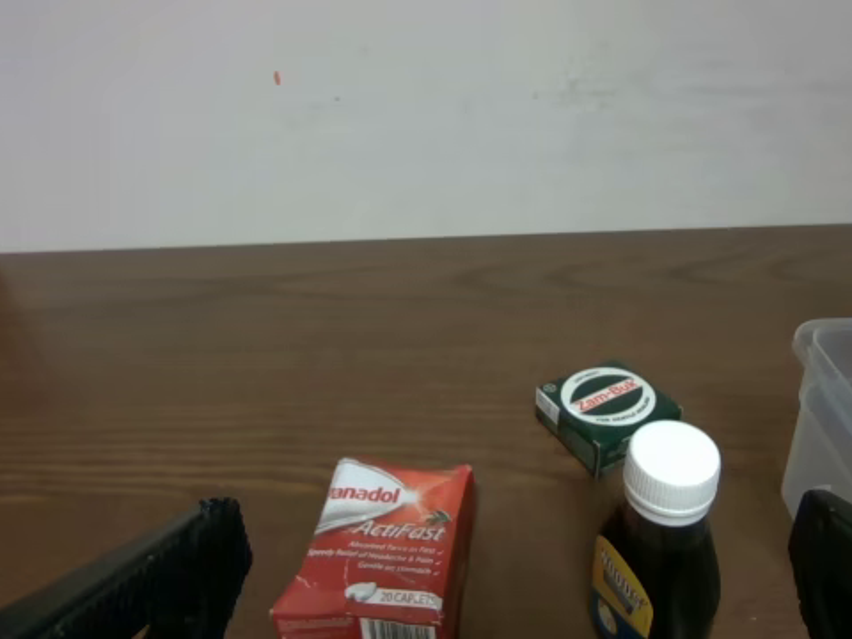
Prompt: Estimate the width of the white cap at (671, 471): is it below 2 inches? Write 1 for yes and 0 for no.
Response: 1

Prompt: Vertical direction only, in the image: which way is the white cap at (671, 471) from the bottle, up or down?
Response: up

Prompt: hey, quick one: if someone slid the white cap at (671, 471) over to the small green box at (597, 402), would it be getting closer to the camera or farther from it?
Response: farther

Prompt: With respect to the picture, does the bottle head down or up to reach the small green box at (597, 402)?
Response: up

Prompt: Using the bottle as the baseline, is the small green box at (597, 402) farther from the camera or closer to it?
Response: farther

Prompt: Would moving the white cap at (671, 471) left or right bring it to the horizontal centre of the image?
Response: left

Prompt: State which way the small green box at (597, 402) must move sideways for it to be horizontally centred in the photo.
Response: left

